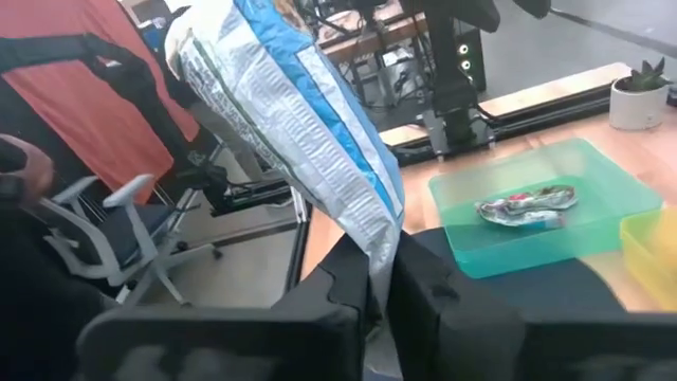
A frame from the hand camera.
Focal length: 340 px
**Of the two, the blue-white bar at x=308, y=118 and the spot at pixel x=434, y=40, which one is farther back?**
the spot at pixel x=434, y=40

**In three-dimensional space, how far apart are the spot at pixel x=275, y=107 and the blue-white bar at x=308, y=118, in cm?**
approximately 0.8 cm

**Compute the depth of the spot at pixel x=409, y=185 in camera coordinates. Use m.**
approximately 0.730 m

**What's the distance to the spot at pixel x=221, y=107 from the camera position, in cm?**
approximately 8.6 cm

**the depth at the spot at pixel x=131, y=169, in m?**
approximately 2.375 m

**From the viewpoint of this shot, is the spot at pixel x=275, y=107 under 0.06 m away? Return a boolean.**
false

